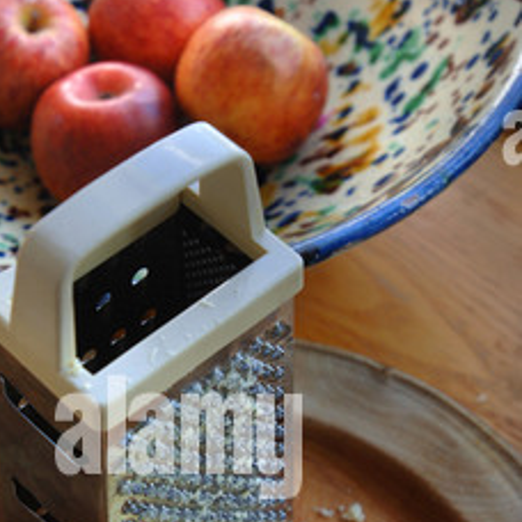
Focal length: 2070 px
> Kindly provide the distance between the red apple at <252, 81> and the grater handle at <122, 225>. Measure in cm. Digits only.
19.6
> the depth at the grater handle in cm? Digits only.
61.4
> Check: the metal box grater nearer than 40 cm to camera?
nope
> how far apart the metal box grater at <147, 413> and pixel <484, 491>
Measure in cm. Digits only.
17.3
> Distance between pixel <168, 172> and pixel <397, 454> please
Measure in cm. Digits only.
20.0
